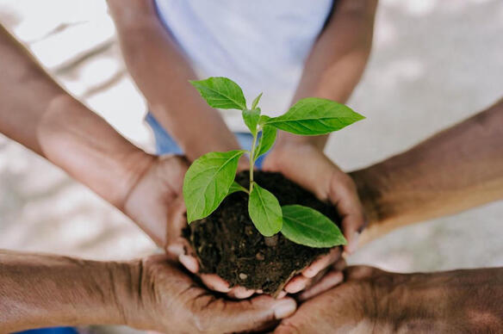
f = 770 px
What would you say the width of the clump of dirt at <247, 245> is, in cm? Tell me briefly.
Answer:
Roughly 12.3 centimetres.
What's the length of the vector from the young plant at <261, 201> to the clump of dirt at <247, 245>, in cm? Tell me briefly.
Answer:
Roughly 6.9 centimetres.
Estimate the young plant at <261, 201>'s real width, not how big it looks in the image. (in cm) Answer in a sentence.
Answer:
I'd put it at 14.3 centimetres.
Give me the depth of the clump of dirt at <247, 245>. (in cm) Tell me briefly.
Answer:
Depth: 64.8 centimetres.
